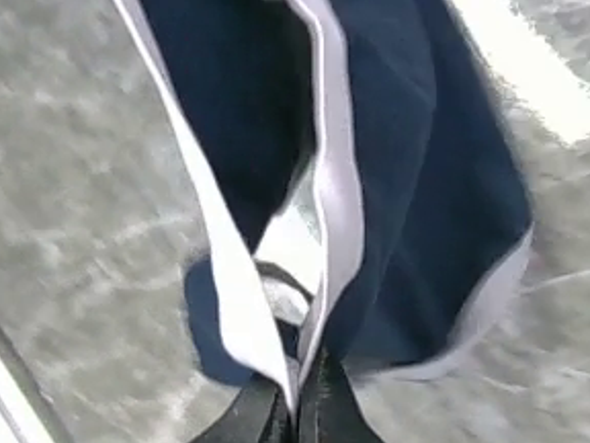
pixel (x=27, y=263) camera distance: 17 in
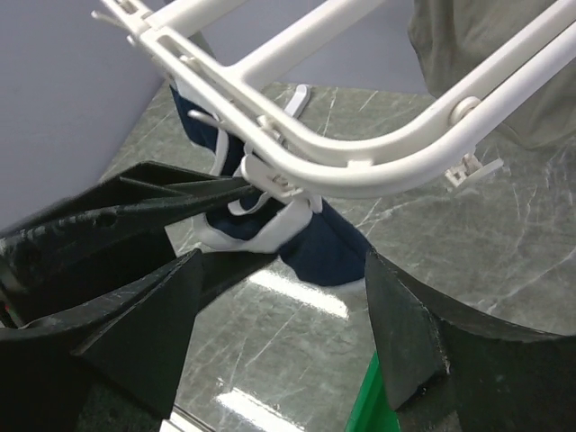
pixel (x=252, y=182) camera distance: 8 in
